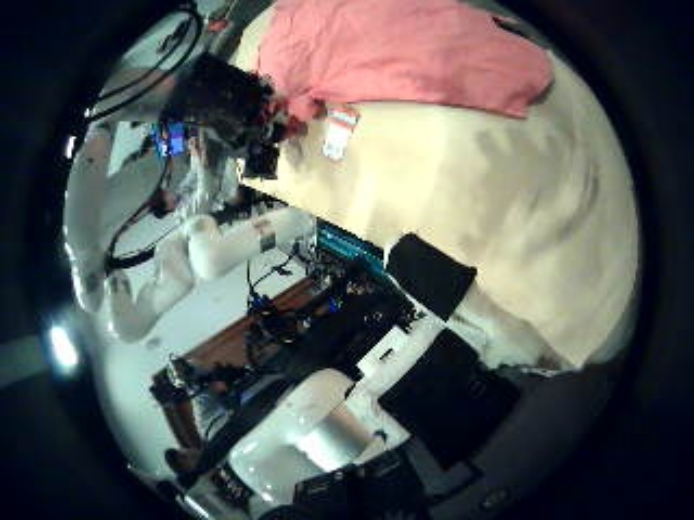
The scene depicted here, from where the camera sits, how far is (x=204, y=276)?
0.29 meters

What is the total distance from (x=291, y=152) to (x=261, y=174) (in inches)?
5.08

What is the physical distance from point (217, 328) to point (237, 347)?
0.900 ft

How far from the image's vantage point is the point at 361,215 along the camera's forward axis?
290mm

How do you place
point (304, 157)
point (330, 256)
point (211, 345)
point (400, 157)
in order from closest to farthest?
point (400, 157), point (304, 157), point (330, 256), point (211, 345)

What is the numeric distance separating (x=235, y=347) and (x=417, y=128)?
5.469ft

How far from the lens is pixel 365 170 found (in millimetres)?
244

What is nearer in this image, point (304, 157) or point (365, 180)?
point (365, 180)

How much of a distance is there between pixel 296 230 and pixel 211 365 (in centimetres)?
142.6

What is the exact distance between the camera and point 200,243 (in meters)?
0.28

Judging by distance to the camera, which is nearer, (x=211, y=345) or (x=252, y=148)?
(x=252, y=148)

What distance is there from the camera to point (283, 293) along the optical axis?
5.322 feet

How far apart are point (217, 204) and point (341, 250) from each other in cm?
149.2

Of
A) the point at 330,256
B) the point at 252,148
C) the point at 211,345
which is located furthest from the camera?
the point at 211,345

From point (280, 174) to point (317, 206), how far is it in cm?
16.1

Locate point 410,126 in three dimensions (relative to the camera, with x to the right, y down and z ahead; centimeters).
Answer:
(9.2, -17.0, 16.9)

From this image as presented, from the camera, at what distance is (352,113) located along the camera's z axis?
0.680ft

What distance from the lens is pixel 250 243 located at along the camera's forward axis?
1.140 ft

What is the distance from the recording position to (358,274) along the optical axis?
16.18 inches

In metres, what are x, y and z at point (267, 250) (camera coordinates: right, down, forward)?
(-0.186, -0.013, 0.394)

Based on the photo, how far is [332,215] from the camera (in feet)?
1.11

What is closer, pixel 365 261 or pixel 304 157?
pixel 304 157

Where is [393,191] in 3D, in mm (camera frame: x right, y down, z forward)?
(79, -96, 231)
